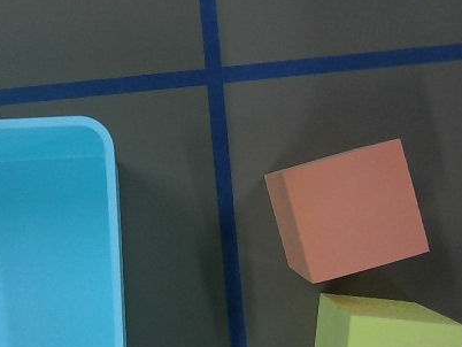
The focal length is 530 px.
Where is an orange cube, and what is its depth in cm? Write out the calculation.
Location: (345, 207)
Edges: (332, 156), (362, 268)
Apparent size = sqrt((362 - 332)^2 + (268 - 156)^2) = 116 px
Physical size ≈ 6.0 cm
Distance from the camera = focal length * physical size / apparent size = 530 * 6.0 / 116 = 27.4 cm
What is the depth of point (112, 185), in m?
0.244
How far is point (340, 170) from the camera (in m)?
0.274
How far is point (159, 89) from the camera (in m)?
0.332
